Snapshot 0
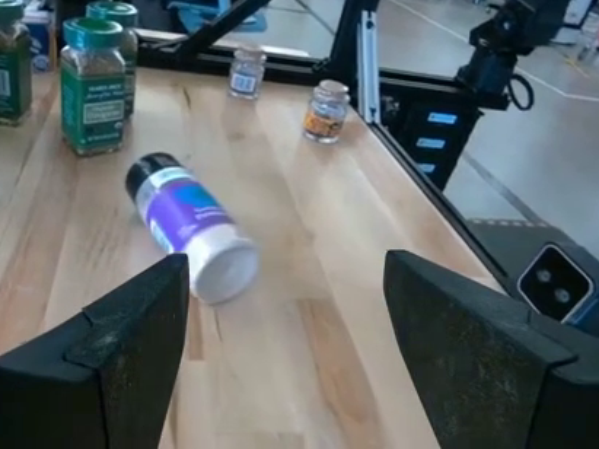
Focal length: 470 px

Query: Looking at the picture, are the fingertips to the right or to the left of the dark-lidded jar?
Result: right
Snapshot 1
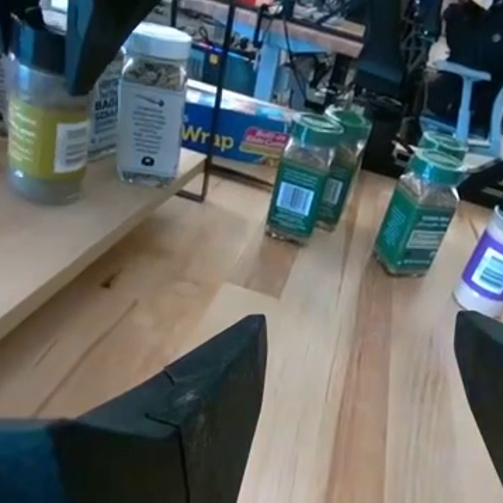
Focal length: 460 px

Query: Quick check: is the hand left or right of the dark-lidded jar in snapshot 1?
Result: left
